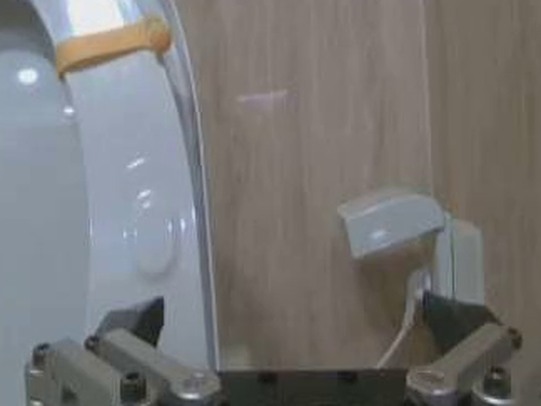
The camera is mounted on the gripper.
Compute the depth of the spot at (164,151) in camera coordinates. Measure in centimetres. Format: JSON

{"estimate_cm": 40.9}

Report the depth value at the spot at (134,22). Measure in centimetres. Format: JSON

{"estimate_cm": 43.9}

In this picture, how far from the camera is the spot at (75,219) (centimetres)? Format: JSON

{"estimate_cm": 46.3}

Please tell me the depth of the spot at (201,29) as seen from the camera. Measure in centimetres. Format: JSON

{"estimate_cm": 74.0}

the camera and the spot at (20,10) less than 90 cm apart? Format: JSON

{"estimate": true}

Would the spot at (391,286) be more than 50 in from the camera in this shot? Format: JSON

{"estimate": false}

